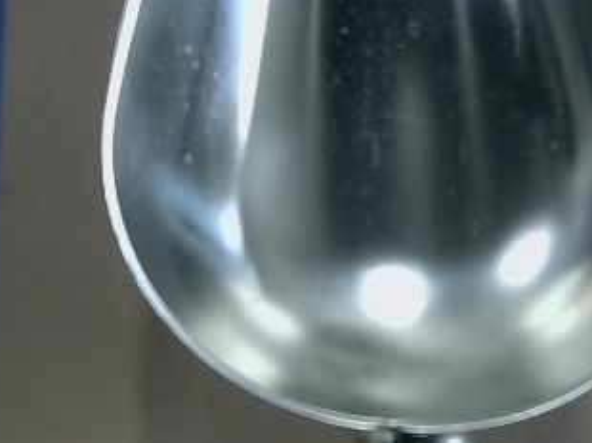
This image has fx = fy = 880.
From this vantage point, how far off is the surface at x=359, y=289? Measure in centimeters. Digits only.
15.4

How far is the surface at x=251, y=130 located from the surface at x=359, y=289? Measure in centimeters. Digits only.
3.4

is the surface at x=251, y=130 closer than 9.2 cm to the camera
No.

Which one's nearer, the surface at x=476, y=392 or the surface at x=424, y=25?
surface at x=476, y=392

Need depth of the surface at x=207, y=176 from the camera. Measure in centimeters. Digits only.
15.3

